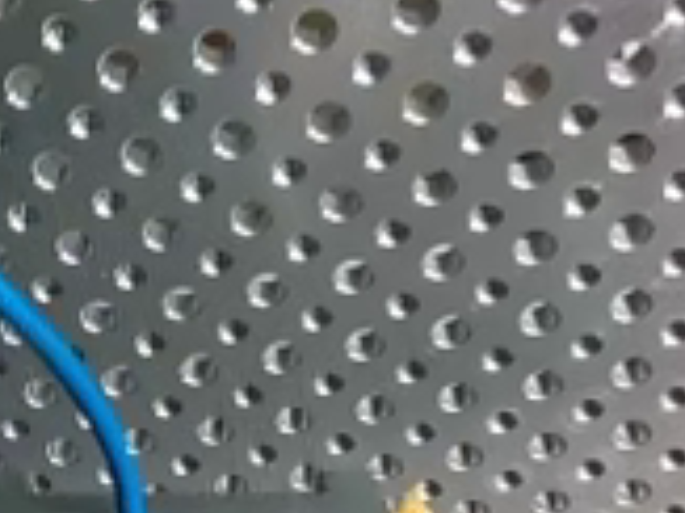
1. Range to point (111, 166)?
It's roughly 27.4 centimeters from the lens.
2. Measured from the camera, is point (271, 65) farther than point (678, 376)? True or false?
False
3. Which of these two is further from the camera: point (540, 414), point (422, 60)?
I'd go with point (540, 414).
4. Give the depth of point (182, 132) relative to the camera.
27.1 centimeters from the camera.
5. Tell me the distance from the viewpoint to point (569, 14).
26.5 centimeters, roughly.
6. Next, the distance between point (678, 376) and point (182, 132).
The distance is about 13.5 centimeters.
